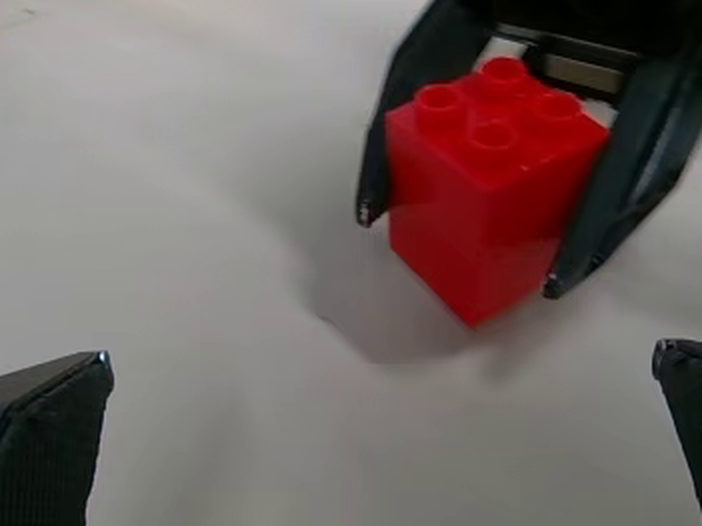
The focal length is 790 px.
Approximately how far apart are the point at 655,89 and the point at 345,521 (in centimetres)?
10.1

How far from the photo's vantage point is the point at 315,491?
140mm

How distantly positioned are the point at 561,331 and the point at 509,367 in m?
0.018

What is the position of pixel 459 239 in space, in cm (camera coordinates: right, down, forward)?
(2.1, -0.4, 15.7)

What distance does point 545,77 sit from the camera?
0.189 m

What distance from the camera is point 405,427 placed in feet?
0.503

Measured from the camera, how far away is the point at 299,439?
0.150 metres

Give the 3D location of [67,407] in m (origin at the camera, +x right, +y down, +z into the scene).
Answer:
(-0.032, 0.016, 0.086)

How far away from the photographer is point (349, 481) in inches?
5.59

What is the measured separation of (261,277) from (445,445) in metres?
0.066

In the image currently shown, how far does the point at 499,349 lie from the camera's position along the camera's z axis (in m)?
0.173

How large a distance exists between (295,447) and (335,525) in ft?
0.065

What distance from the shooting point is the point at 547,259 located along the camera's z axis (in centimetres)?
16.8

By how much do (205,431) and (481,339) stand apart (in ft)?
0.211

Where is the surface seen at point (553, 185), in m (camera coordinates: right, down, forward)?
(0.038, -0.014, 0.151)

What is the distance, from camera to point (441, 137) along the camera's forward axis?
15.4 centimetres

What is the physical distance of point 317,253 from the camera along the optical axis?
0.660 ft
